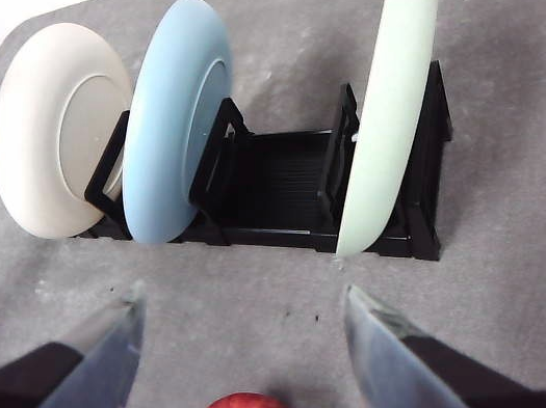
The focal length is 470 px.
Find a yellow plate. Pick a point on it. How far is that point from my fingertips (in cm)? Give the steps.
Where the fingertips would meet: at (245, 298), depth ~ 13.4 cm
Yellow plate: at (57, 158), depth ~ 40.7 cm
Forward = object depth - fingertip depth = 40.7 - 13.4 = 27.3 cm
Right of the fingertips ~ -16.3 cm
Down from the fingertips ~ -6.9 cm
Straight-line distance = sqrt(forward**2 + right**2 + down**2) = sqrt(27.3**2 + (-16.3)**2 + (-6.9)**2) = 32.5 cm
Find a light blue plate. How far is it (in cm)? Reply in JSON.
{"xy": [178, 116], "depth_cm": 30.6}
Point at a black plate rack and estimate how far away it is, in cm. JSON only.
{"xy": [281, 184], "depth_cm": 43.1}
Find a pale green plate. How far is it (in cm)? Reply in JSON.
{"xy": [390, 94], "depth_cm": 21.3}
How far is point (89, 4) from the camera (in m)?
0.848
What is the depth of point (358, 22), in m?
0.504
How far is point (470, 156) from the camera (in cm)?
36.6
